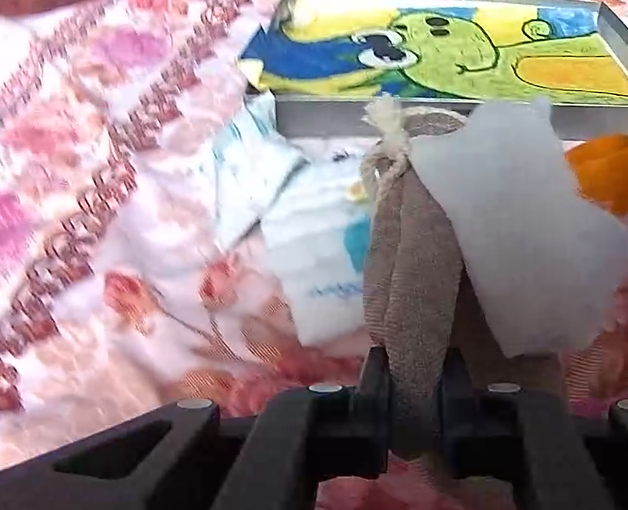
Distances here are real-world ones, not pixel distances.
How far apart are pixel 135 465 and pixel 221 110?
423mm

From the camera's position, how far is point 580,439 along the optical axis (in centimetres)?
7.8

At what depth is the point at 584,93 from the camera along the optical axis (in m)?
0.479

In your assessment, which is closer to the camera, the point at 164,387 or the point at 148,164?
the point at 164,387

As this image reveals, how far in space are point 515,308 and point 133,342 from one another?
22.1 cm

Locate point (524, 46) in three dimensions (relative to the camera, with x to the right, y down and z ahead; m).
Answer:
(0.206, -0.209, 0.549)

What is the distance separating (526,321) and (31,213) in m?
0.352

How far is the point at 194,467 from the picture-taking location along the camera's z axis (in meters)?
0.083

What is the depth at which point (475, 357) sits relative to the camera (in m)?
0.142

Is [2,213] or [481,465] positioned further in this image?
[2,213]

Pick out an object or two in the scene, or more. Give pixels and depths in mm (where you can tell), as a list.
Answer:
- brown woven drawstring pouch (412, 250): 139 mm
- tray (569, 122)
- flowered pink quilt (4, 188): 398 mm
- white tissue sheet (521, 227): 137 mm

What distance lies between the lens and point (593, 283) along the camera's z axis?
138mm

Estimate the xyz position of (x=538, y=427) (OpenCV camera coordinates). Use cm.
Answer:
(3.3, 2.6, 8.3)

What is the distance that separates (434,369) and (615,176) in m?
0.269

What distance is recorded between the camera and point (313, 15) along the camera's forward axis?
597mm

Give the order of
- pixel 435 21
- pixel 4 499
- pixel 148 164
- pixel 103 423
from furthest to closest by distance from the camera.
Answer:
1. pixel 435 21
2. pixel 148 164
3. pixel 103 423
4. pixel 4 499

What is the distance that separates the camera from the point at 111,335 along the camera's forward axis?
30.5 centimetres

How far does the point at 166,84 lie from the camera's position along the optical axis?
51.8 cm
